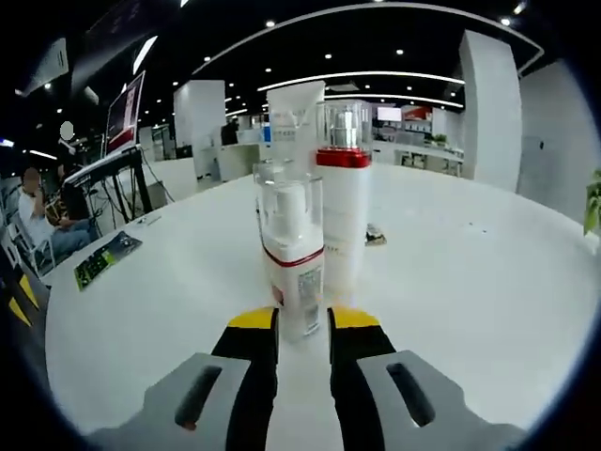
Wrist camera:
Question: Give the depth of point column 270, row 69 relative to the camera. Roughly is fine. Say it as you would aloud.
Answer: One hundred forty-six inches.

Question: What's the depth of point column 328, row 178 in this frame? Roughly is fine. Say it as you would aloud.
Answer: Five inches.

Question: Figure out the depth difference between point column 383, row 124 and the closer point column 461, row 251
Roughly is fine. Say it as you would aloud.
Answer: One hundred fifty-eight inches.

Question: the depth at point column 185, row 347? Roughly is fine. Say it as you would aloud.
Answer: Five inches.

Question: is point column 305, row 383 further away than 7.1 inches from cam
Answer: No.

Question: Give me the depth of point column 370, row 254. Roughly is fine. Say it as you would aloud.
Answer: Ten inches.

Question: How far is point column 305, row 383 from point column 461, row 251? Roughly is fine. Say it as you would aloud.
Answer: Twelve inches.

